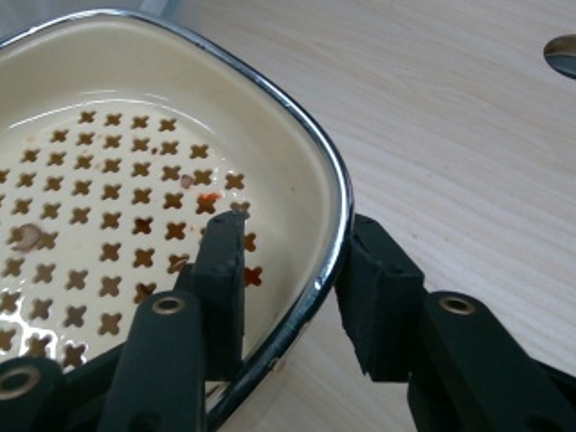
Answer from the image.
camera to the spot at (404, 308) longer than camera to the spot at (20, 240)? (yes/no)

No.

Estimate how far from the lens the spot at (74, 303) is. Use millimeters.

96 mm.

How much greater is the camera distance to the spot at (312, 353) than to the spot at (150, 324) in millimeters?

139 mm.

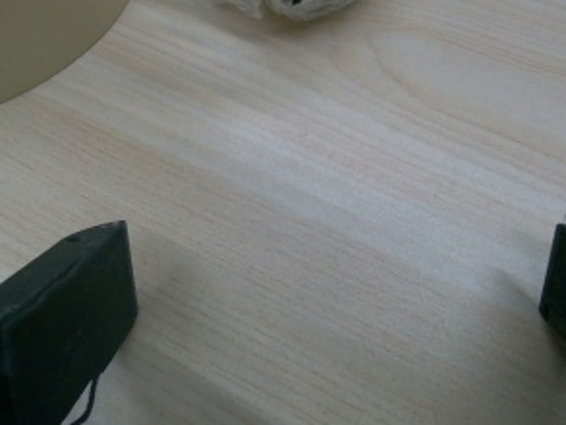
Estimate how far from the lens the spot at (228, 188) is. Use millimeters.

112 mm.

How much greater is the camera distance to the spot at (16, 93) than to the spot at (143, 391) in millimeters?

37 mm.

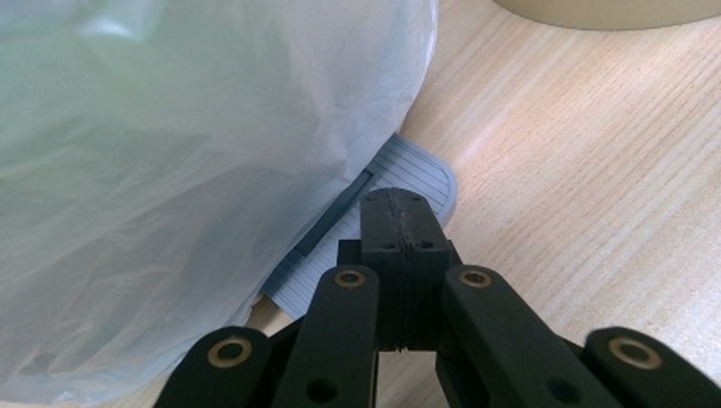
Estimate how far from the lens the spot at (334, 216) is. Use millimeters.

115 mm.

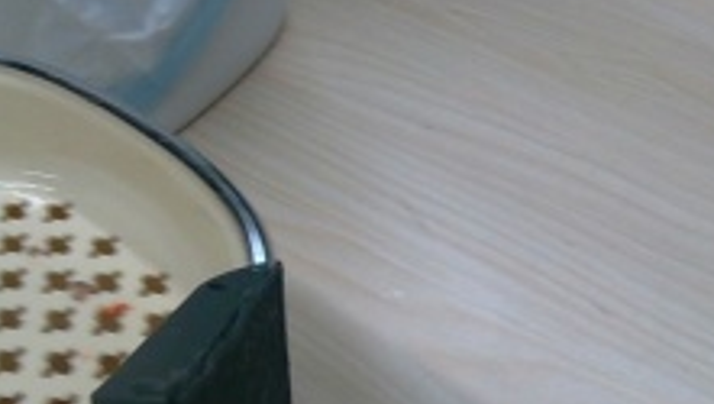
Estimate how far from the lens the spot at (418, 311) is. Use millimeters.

273 mm.

